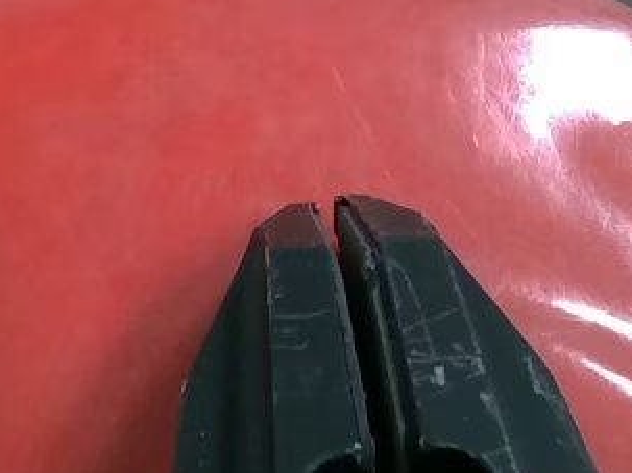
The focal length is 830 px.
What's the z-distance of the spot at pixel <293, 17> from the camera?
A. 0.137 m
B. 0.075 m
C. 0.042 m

A

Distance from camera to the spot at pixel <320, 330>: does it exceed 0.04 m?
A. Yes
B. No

A

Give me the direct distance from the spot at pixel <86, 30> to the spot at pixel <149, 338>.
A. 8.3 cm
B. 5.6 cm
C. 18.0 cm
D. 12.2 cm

B

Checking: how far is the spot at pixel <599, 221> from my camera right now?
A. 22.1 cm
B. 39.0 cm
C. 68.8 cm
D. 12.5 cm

D

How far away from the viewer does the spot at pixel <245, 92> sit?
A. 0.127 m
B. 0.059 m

A

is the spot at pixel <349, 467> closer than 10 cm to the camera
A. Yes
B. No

A

